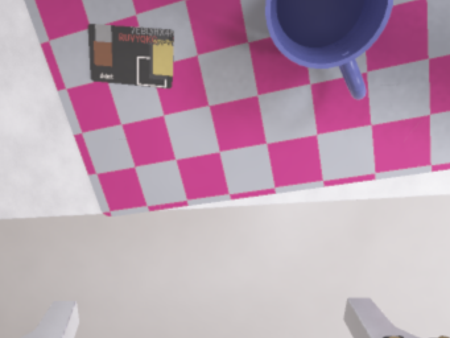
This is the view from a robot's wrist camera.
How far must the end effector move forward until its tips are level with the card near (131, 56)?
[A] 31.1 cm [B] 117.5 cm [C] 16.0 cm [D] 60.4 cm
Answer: [A] 31.1 cm
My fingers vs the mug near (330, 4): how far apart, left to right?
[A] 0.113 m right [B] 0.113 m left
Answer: [A] 0.113 m right
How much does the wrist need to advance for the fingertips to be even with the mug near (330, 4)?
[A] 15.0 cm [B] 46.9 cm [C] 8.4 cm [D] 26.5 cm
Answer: [D] 26.5 cm
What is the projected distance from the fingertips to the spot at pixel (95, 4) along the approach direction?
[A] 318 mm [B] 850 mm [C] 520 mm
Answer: [A] 318 mm
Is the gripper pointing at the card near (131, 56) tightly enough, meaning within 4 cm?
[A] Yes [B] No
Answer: [B] No
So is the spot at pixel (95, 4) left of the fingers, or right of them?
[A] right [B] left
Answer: [B] left
